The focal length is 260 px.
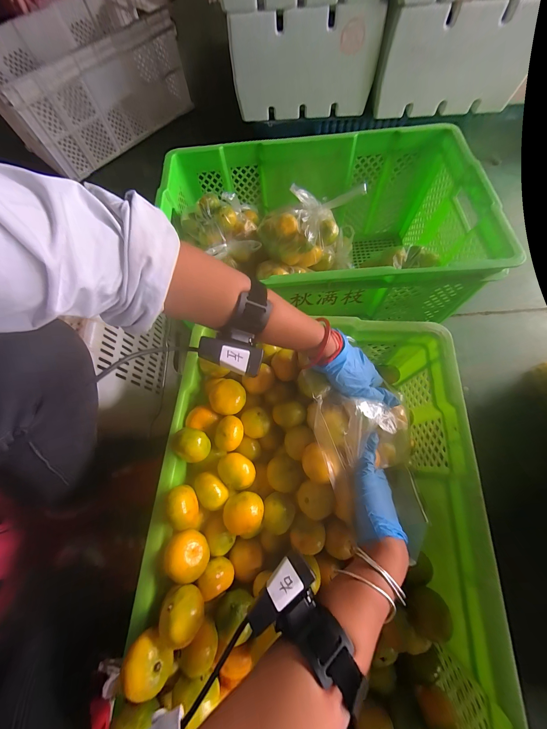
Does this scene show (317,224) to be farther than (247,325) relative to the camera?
Yes

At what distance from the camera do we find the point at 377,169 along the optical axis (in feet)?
2.091

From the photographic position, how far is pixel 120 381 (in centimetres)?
46.1

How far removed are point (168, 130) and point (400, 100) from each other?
0.902 m

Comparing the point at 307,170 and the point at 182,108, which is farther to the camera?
the point at 182,108

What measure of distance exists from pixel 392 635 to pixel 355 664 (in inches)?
7.72

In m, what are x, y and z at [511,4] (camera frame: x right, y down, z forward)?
(0.551, -0.833, 0.598)

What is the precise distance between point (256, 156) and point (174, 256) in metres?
0.547

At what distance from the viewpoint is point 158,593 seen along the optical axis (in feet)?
0.980

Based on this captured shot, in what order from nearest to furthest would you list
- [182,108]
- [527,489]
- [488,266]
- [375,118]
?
1. [488,266]
2. [527,489]
3. [375,118]
4. [182,108]

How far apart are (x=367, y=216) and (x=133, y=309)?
771 millimetres

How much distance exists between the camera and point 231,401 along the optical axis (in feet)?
1.215

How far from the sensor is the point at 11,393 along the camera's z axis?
243 mm

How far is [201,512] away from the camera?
34.2 centimetres

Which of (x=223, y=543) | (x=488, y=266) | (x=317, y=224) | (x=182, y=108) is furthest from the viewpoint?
(x=182, y=108)

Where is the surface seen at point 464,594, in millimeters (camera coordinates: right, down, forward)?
(229, 277, 310)

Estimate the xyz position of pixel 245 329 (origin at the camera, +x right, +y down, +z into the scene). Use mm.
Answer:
(-30, -38, 275)

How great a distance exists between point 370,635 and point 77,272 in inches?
14.16

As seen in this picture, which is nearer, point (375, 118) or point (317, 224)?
point (317, 224)

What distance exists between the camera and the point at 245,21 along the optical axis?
24.63 inches

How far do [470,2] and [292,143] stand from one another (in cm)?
53.8

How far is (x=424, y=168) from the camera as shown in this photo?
625 millimetres

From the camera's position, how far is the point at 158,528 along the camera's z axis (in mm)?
316
